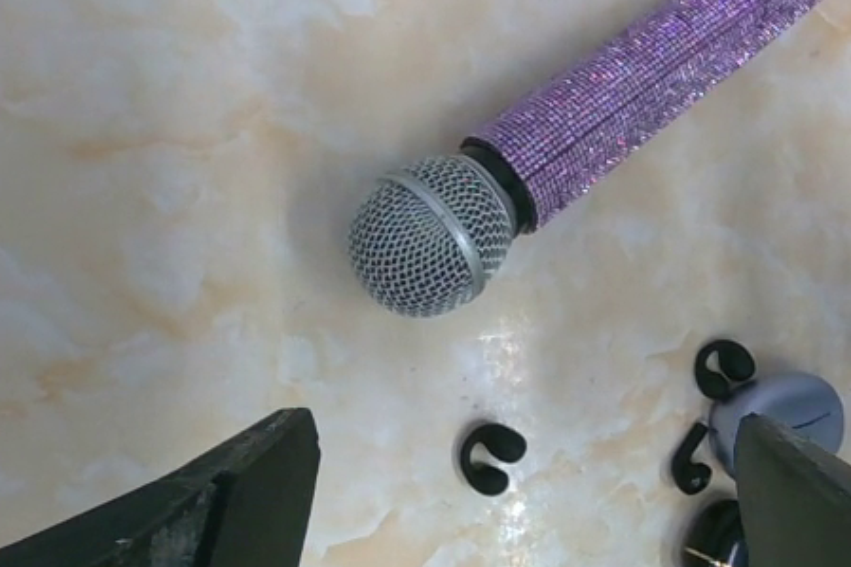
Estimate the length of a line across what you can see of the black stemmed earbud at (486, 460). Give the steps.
Physical size ≈ 2.5 cm
Edges: (474, 485), (503, 426)
Apparent size = sqrt((503 - 474)^2 + (485 - 426)^2) = 66 px
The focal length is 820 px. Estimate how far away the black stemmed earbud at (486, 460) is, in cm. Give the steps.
Distance from the camera = focal length * physical size / apparent size = 820 * 2.5 / 66 = 31.1 cm
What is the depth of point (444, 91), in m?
0.305
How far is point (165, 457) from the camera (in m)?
0.268
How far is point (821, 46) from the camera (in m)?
0.383
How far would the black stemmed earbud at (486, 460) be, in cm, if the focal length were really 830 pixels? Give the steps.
Distance from the camera = focal length * physical size / apparent size = 830 * 2.5 / 66 = 31.4 cm
